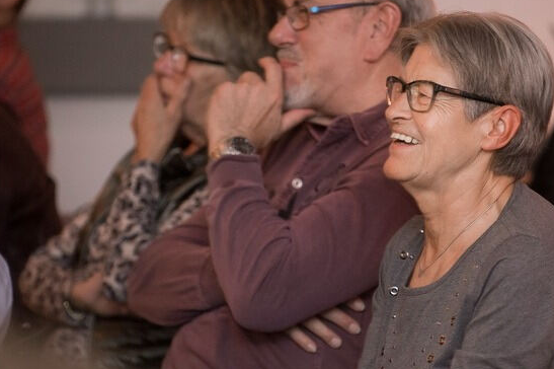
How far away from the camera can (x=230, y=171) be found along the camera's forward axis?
509 centimetres

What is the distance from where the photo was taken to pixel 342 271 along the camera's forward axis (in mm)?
4898

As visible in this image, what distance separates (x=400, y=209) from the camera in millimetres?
5061

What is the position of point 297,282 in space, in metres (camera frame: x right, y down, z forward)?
(0.04, 0.19, 4.80)

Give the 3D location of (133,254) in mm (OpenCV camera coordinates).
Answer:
(-345, 169, 5948)

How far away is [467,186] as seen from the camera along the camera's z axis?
14.5ft

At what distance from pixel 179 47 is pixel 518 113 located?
7.16ft

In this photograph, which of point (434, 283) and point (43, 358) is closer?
point (43, 358)

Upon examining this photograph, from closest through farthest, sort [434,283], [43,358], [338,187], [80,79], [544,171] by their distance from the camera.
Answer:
[43,358] < [434,283] < [338,187] < [544,171] < [80,79]

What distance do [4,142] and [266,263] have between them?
1747 mm

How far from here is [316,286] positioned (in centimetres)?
484

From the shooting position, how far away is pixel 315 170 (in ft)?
17.7

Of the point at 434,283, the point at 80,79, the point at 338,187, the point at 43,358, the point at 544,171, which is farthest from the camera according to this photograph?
the point at 80,79

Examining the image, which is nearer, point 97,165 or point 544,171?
point 544,171

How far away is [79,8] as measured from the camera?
10.3 m

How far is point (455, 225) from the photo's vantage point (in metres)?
4.43

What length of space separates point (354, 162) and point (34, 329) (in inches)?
68.9

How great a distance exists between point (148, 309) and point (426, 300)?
137 centimetres

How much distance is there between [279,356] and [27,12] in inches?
208

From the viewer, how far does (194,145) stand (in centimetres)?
681

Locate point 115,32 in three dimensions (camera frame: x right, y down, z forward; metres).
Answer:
(-0.66, -0.62, 10.15)

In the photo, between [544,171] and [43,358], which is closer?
[43,358]

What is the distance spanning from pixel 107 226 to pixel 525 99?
1.98 m
